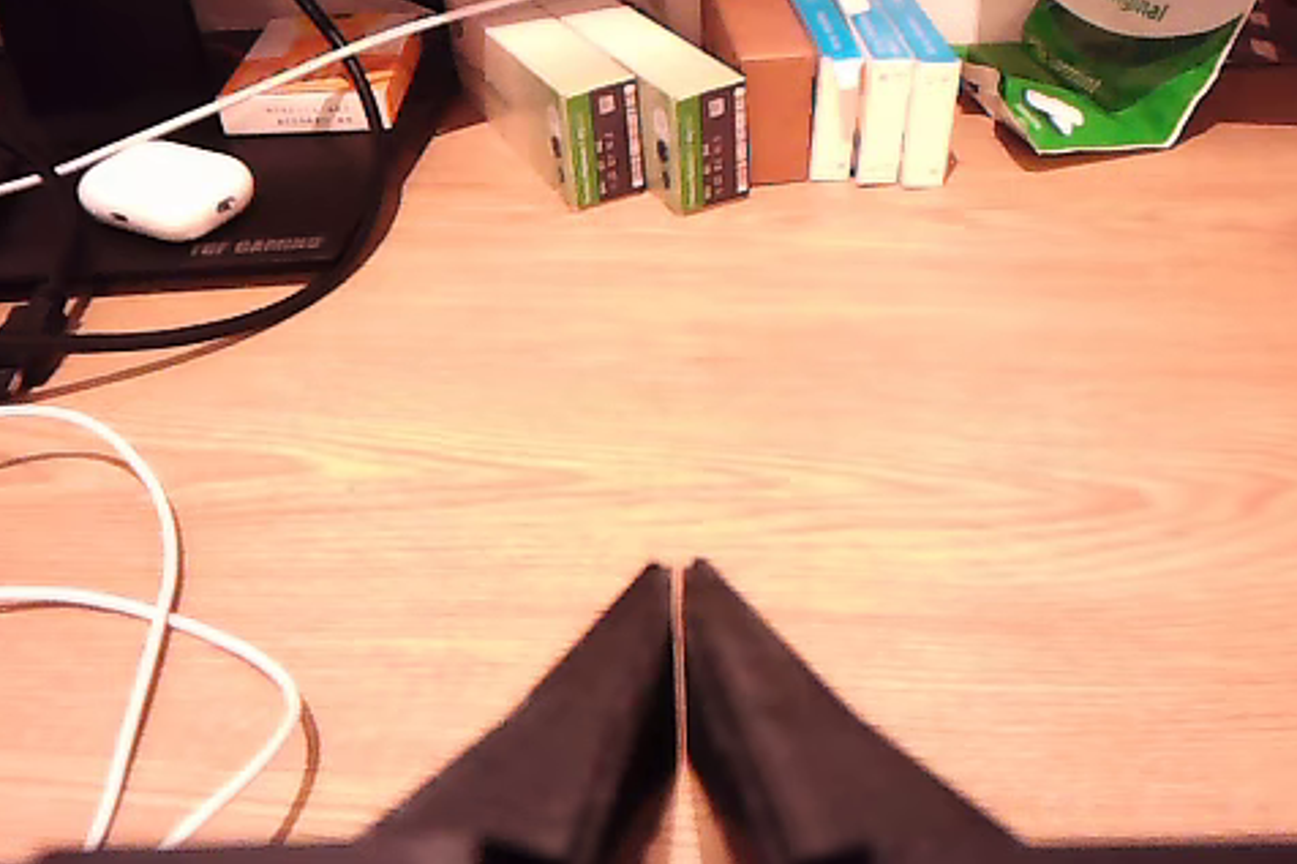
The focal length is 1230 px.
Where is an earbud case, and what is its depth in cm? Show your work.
Position in the image: (167, 186)
Edge pixels: (82, 175), (245, 206)
Apparent size = sqrt((245 - 82)^2 + (206 - 175)^2) = 166 px
True size ≈ 6.4 cm
Distance = focal length * true size / apparent size = 1230 * 6.4 / 166 = 47.4 cm
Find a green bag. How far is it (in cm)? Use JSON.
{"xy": [1121, 28], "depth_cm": 53.7}
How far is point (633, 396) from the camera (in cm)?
38.1
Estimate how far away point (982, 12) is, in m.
0.593
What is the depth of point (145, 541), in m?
0.338
